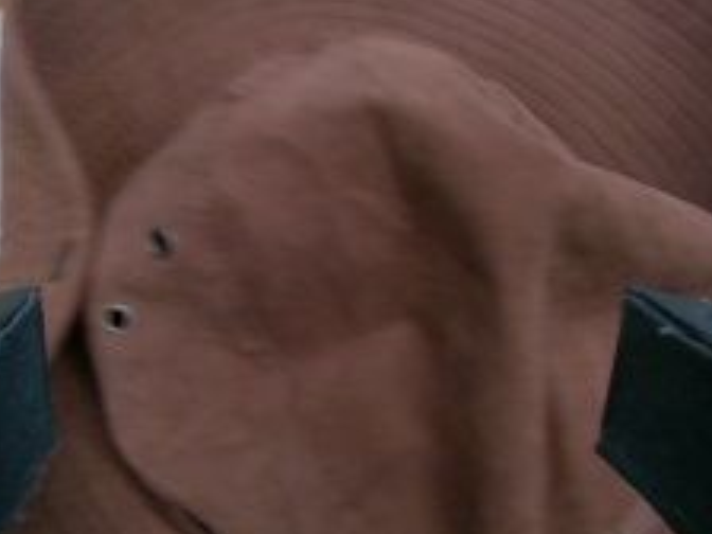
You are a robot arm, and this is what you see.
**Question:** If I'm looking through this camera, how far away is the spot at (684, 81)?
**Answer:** 27.5 cm

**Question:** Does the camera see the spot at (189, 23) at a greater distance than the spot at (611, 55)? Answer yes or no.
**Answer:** no

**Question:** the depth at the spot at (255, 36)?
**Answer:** 25.4 cm

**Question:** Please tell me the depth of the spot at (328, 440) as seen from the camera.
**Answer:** 19.7 cm

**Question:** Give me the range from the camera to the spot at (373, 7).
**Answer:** 27.1 cm

